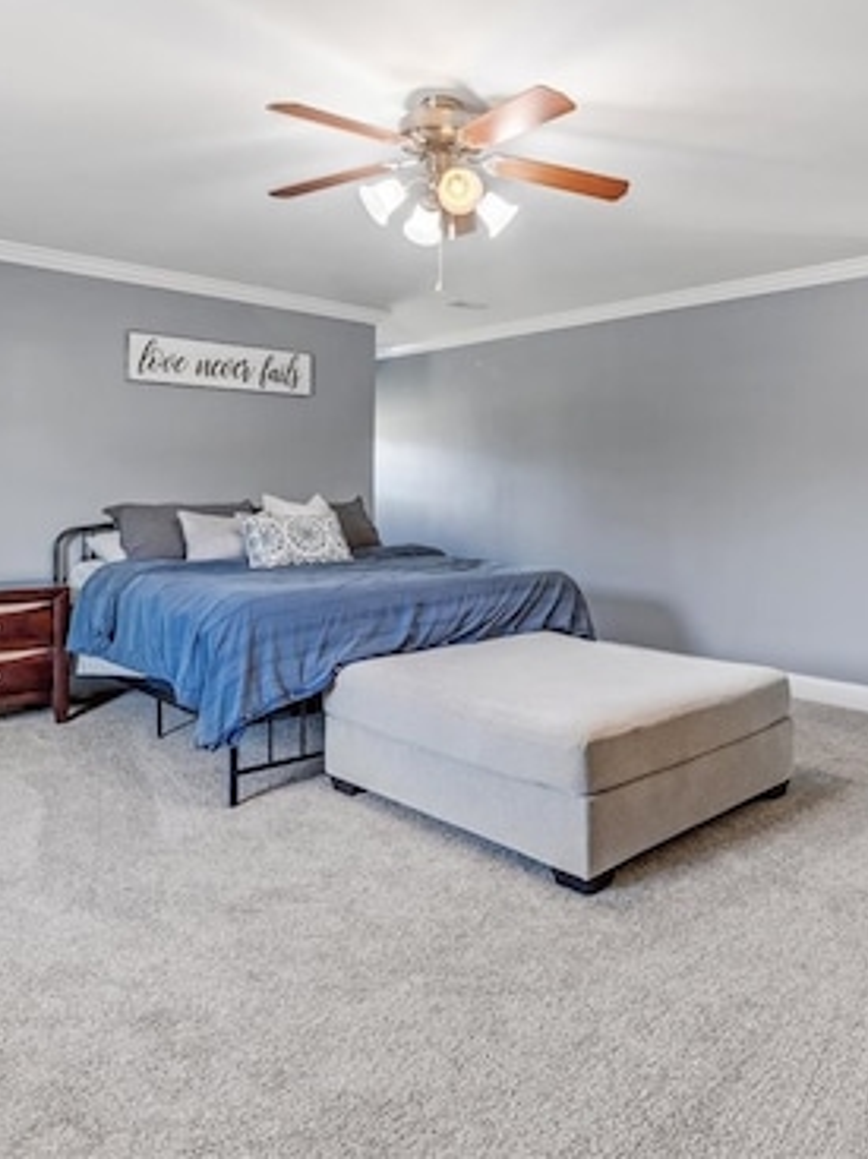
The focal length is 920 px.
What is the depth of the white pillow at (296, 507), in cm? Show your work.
Edges: (260, 506), (332, 508)
True size: about 40.1 cm
Size in pixels = sqrt((332 - 260)^2 + (508 - 506)^2) = 72 px
Distance = focal length * true size / size in pixels = 920 * 40.1 / 72 = 512.4 cm
